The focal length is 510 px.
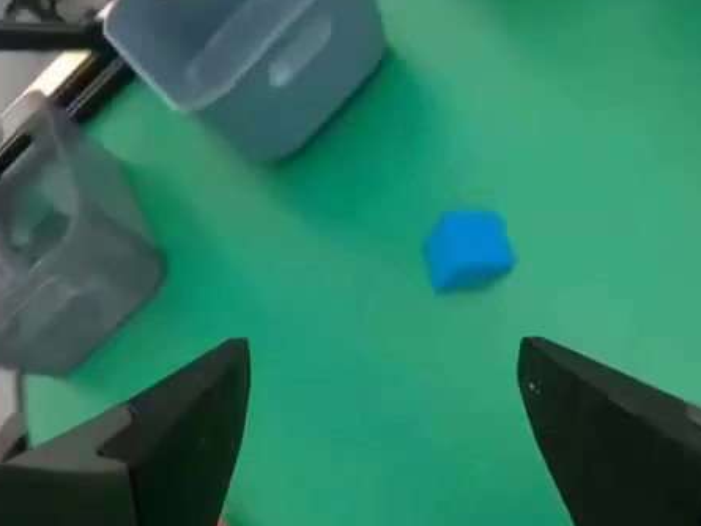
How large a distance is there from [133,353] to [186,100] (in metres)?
0.196

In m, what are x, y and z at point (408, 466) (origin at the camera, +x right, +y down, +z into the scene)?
(0.026, 0.091, 0.226)

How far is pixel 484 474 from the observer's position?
211 millimetres

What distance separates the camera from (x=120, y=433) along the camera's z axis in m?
0.063

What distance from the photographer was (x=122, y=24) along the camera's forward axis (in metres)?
0.373

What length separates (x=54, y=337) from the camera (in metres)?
0.321

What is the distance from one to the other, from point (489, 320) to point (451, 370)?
2.9 centimetres

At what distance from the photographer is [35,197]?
43.9 centimetres

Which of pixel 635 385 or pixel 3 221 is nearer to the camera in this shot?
pixel 635 385

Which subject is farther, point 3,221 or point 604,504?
point 3,221

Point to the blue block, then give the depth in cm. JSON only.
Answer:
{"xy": [468, 249], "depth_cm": 23.5}

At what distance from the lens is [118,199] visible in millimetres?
342

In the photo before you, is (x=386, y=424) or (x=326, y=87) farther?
(x=326, y=87)

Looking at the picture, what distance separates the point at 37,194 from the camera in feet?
1.438

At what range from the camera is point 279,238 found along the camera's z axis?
315 mm

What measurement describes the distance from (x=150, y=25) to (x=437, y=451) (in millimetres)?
371

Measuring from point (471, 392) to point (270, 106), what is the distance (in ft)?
0.617

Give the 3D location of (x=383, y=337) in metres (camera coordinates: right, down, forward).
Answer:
(0.016, 0.038, 0.256)
